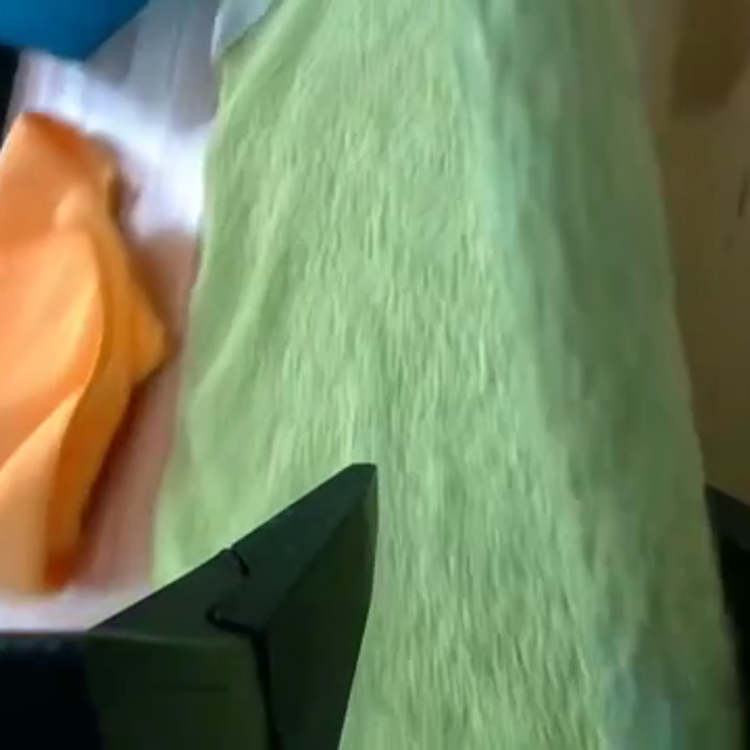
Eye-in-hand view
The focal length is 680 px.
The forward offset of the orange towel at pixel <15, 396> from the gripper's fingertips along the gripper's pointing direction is 142 mm.
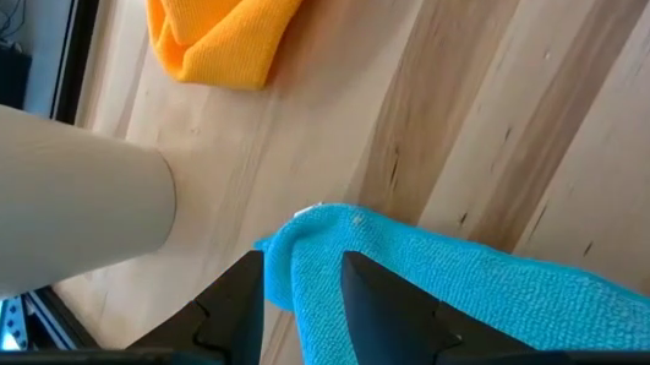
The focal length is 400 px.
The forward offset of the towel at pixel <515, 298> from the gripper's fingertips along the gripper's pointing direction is 33 mm.
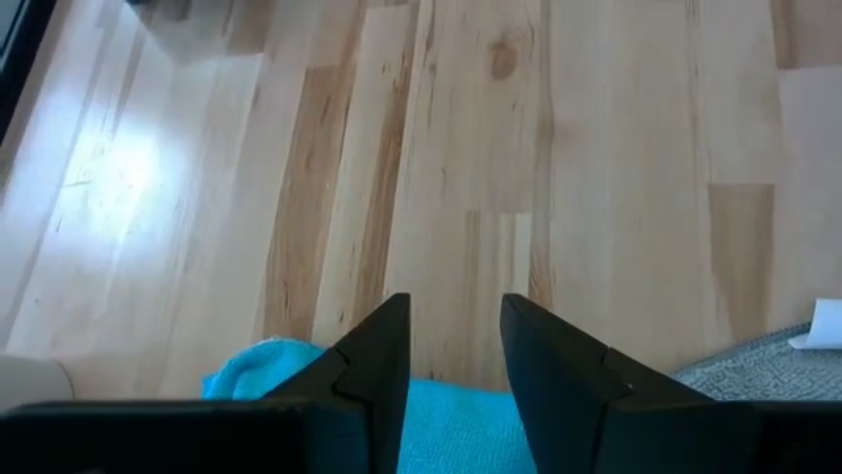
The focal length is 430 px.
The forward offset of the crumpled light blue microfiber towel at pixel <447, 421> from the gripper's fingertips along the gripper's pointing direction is 69 mm.
